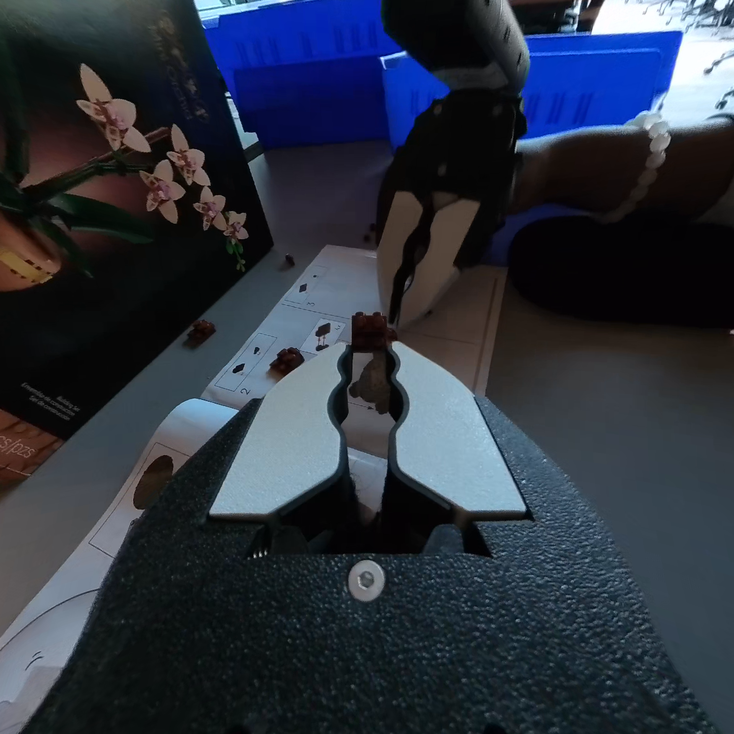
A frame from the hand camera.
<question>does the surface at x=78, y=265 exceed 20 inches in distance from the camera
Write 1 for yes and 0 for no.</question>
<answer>0</answer>
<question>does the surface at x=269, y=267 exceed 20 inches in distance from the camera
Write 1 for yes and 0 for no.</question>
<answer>0</answer>
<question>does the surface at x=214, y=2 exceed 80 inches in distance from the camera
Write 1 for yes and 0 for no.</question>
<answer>1</answer>
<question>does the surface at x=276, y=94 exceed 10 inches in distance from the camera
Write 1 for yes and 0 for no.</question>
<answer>1</answer>
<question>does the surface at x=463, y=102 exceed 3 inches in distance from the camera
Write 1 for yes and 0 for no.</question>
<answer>1</answer>
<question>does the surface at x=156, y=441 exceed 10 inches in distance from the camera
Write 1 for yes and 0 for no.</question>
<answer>0</answer>
